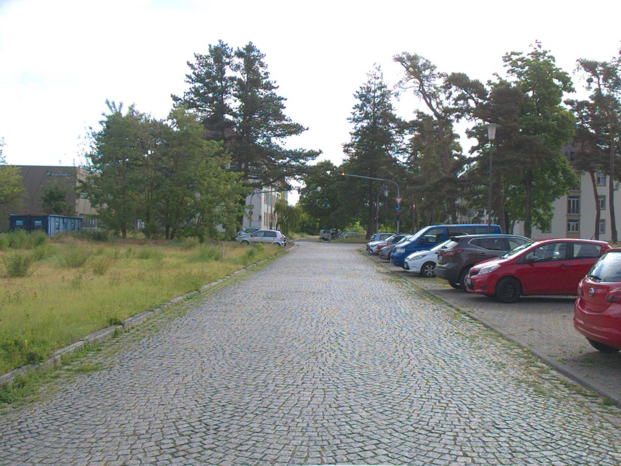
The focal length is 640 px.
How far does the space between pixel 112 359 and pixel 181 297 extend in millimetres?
6459

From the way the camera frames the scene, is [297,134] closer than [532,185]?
No

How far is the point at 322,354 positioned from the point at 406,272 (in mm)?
19623

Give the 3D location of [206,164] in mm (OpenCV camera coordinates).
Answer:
(-8609, -5408, 52814)

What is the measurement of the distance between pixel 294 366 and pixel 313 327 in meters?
2.97

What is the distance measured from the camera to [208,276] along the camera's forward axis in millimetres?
19849

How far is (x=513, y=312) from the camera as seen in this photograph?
13.5 metres

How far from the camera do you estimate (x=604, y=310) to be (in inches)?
318

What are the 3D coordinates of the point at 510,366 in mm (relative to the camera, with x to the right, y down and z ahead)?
(2497, 1589, 7888)

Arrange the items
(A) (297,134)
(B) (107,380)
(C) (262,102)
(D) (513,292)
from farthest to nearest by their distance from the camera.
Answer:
(A) (297,134) > (C) (262,102) > (D) (513,292) > (B) (107,380)

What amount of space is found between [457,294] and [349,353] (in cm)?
1018

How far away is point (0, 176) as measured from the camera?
78.3 meters

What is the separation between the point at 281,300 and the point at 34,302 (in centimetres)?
539

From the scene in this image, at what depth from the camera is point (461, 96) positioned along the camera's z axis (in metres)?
50.7

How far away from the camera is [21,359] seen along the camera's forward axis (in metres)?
7.16

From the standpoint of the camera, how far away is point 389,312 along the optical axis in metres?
12.7

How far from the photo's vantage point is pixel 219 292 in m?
17.1

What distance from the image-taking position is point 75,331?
9.08 metres

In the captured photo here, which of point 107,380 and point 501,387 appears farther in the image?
point 107,380

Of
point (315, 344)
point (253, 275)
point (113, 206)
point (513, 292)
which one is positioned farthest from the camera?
point (113, 206)

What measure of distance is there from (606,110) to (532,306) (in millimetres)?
67234

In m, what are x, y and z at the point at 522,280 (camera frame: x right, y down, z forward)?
(5.03, 1.08, 15.02)
